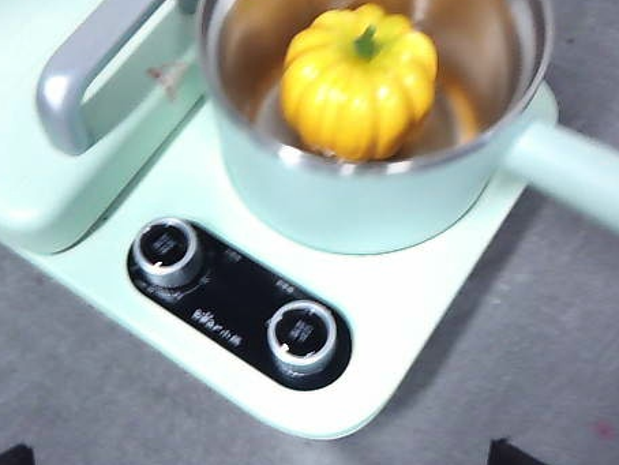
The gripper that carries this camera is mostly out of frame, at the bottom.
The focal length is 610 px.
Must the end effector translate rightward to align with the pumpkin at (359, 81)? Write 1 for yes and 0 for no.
1
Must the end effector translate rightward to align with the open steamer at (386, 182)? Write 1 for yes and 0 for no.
1
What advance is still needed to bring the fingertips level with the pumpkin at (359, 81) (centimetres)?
The pumpkin at (359, 81): 22.2 cm.
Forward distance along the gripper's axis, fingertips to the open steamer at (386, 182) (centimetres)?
Around 15.8 cm forward.
